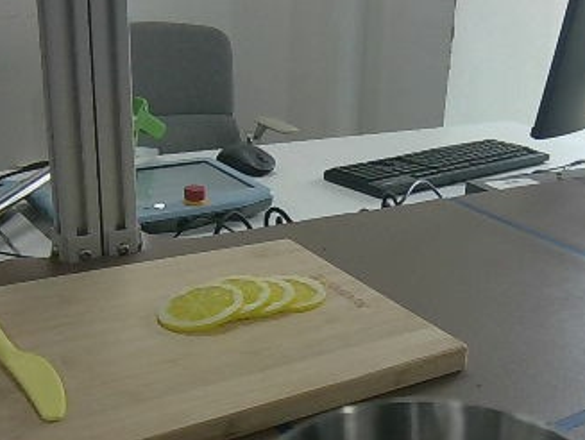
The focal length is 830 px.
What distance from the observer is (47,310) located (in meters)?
0.573

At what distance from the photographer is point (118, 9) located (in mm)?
655

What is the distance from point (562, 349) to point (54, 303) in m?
0.356

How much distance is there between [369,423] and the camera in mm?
211

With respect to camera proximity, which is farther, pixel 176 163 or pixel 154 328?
pixel 176 163

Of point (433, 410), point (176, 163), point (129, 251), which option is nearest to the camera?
point (433, 410)

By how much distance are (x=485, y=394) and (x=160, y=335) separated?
21.2cm

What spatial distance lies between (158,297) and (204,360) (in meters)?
0.102

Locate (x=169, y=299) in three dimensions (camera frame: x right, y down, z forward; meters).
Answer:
(-0.085, 0.055, 0.582)

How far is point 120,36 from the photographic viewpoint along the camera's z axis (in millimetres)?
661

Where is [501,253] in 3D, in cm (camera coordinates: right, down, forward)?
(19.3, 3.0, 75.9)

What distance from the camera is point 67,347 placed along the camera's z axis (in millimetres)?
522

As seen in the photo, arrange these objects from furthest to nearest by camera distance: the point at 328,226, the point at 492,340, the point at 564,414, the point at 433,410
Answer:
the point at 328,226, the point at 492,340, the point at 564,414, the point at 433,410

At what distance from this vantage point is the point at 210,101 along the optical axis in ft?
8.125

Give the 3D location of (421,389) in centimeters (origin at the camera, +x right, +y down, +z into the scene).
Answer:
(8.1, 10.6, 51.4)

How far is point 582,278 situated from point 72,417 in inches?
17.81

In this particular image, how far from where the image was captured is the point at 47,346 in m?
0.524

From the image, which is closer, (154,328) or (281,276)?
(154,328)

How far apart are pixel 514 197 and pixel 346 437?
773mm

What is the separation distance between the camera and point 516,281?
2.266ft

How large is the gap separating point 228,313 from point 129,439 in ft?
0.473

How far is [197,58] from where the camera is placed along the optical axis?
2.431 m

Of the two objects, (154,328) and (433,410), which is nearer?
(433,410)
